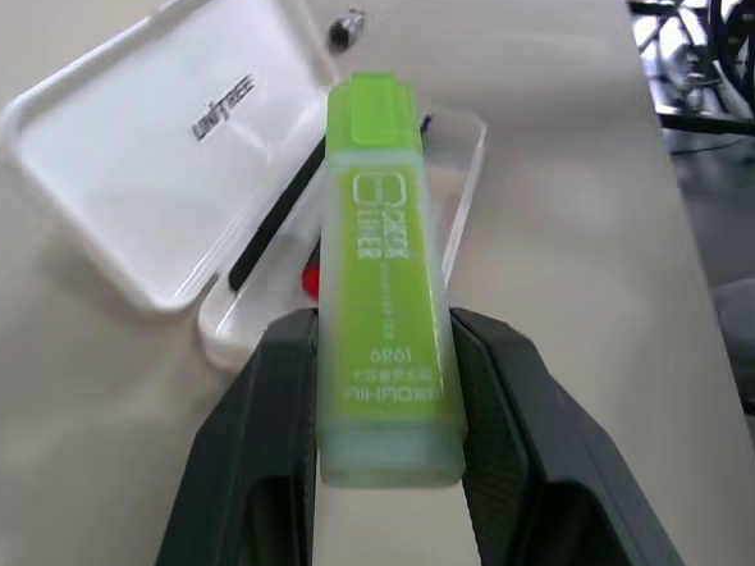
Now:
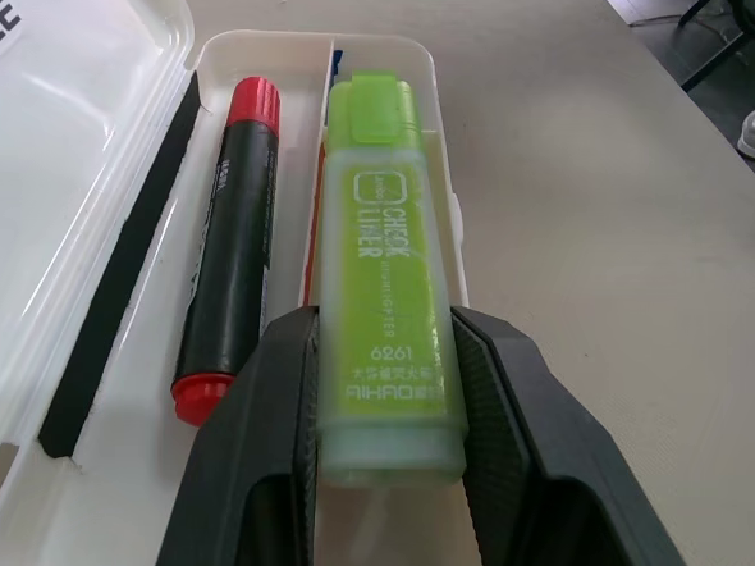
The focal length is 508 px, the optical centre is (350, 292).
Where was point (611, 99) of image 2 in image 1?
[629, 178]
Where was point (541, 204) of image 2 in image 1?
[541, 231]
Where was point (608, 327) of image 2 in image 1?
[548, 303]
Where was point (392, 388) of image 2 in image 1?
moved
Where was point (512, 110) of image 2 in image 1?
[551, 173]
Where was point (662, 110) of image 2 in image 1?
[664, 192]
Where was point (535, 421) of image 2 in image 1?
on the gripper
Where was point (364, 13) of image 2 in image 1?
[476, 91]
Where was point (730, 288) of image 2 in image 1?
[642, 303]
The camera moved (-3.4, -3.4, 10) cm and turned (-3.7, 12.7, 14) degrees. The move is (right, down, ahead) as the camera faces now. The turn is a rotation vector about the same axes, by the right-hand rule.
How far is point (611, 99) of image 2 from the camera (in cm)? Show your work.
In image 1: (629, 178)
Lens distortion: small
Without the rotation = (629, 178) rotated by (3.7, -12.7, -14) degrees = (465, 107)
Shift in x = 465 - 611 = -146 px
Pixels from centre = 465 - 350 = 115 px
Depth = (focal length * move right - pixels from centre * move ahead) / shift = (508 * (-3.4) - 115 * 10) / (-146) = (-1727.2 - 1150) / (-146) = -2877.2 / (-146) = 19.7 cm
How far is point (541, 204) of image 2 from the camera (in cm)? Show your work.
In image 1: (541, 231)
Lens distortion: small
Without the rotation = (541, 231) rotated by (3.7, -12.7, -14) degrees = (400, 172)
Shift in x = 400 - 541 = -141 px
Pixels from centre = 400 - 350 = 50 px
Depth = (focal length * move right - pixels from centre * move ahead) / shift = (508 * (-3.4) - 50 * 10) / (-141) = (-1727.2 - 500) / (-141) = -2227.2 / (-141) = 15.8 cm
